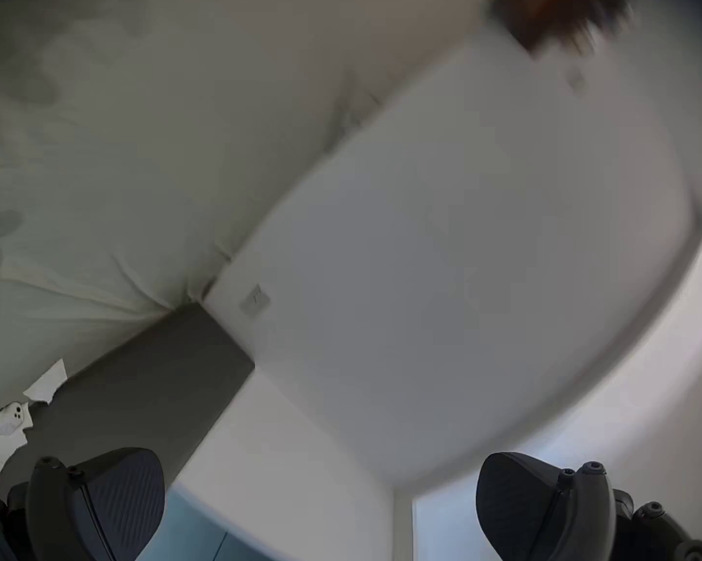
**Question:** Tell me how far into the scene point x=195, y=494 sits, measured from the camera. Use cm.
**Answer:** 70 cm

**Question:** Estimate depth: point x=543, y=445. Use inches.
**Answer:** 48 in

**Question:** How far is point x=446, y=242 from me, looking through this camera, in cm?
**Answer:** 124 cm

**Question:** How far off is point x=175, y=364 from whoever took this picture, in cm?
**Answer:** 96 cm

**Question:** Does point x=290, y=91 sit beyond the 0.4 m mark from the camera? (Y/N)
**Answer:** Y

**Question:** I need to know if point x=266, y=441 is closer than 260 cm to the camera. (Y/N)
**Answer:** Y

